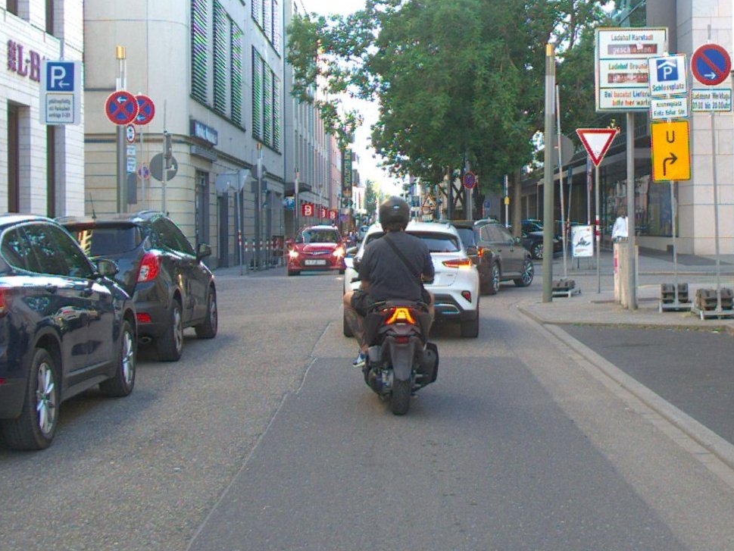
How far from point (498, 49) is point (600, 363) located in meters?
25.0

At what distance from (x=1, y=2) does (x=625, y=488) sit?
56.5 ft

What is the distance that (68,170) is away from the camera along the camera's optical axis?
2576cm

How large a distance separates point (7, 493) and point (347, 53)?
3628cm

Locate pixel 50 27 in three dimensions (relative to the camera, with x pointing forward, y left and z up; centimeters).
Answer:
(2554, 647, 485)

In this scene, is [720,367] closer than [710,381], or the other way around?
[710,381]

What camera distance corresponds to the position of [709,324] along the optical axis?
53.4 feet

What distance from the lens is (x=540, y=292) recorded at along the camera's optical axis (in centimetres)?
2578

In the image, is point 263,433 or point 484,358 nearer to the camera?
point 263,433

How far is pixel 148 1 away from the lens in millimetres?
38840

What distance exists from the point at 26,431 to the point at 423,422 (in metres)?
2.89

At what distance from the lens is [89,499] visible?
281 inches

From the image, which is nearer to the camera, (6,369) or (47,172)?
(6,369)

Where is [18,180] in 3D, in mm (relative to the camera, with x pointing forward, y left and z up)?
(23287, 6438, 1705)

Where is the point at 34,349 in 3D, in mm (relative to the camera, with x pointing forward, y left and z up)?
(8369, 2195, -461)

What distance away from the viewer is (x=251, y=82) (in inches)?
2240

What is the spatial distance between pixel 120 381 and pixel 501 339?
20.9 feet

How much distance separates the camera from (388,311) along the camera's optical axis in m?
9.86

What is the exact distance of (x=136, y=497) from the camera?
23.4 ft

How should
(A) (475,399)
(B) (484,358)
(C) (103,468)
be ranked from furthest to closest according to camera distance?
(B) (484,358) > (A) (475,399) > (C) (103,468)

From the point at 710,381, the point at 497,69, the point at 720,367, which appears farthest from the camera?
the point at 497,69

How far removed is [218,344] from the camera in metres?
15.9

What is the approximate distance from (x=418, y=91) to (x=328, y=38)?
17.2 feet
